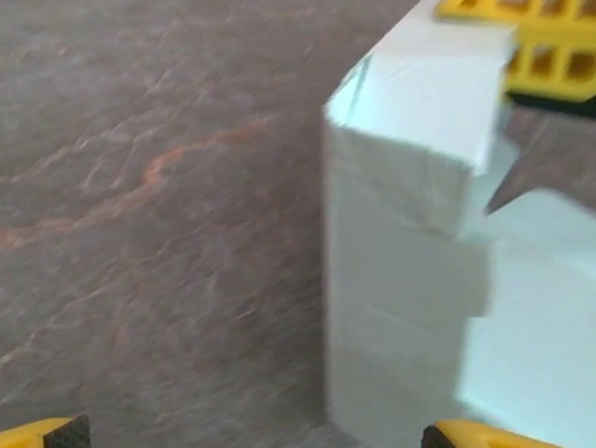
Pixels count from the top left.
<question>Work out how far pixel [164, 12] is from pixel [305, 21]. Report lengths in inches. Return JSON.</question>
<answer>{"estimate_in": 4.1}</answer>
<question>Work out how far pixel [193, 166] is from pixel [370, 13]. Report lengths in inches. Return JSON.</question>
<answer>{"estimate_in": 9.7}</answer>
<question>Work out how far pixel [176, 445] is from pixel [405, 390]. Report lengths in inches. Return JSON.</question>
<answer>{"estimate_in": 3.1}</answer>
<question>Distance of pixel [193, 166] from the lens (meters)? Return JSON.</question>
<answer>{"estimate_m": 0.276}</answer>
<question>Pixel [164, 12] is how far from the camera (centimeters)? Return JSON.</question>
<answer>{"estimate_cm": 35.5}</answer>
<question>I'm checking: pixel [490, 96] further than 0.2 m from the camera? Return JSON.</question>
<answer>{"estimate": false}</answer>
